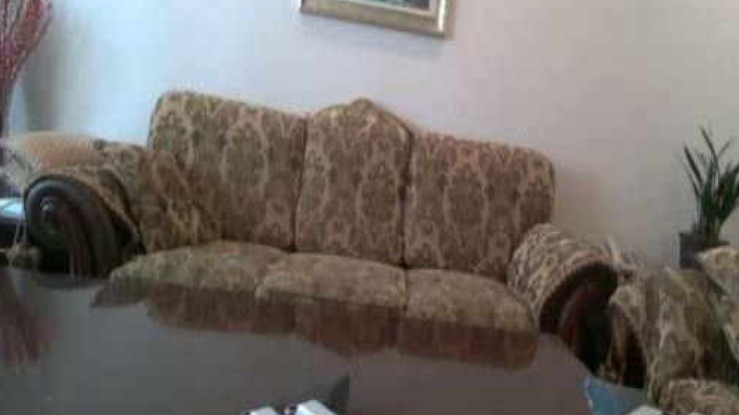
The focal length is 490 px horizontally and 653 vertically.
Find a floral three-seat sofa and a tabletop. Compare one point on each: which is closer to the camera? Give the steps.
Floral three-seat sofa: pixel (344, 206), depth ≈ 244.9 cm
Tabletop: pixel (179, 372), depth ≈ 101.5 cm
Depths: 101.5 < 244.9
Closer to the camera: tabletop
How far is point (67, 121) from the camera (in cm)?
263.3
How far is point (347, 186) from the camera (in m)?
2.460
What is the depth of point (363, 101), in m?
2.668
